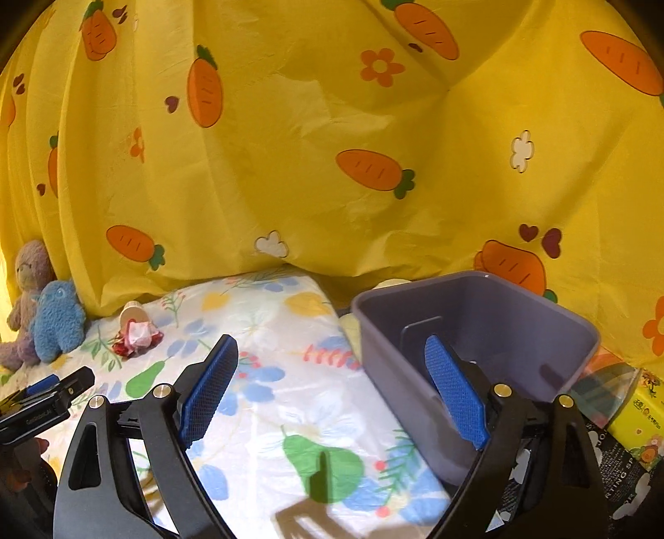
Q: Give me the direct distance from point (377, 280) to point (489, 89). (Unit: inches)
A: Around 18.4 in.
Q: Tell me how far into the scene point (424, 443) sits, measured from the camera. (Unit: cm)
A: 16.7 cm.
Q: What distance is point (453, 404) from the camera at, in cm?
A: Its depth is about 8.0 cm.
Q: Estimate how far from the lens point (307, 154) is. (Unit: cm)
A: The depth is 46.8 cm.
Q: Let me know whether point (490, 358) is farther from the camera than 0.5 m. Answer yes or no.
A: no
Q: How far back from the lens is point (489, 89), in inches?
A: 11.8 in or so.
